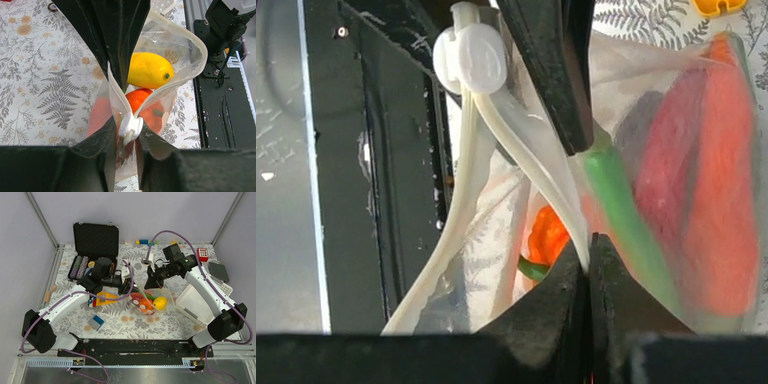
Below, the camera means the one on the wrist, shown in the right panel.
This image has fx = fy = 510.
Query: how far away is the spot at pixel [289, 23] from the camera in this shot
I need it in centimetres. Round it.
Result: Roughly 53cm from the viewpoint.
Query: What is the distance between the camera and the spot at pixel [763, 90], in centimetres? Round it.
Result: About 34cm.
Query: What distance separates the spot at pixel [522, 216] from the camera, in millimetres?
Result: It's about 413mm away.
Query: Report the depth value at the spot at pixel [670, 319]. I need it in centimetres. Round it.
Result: That's 8cm.
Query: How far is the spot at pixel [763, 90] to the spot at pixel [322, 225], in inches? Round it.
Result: I get 15in.
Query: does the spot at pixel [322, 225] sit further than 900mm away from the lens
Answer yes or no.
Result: No
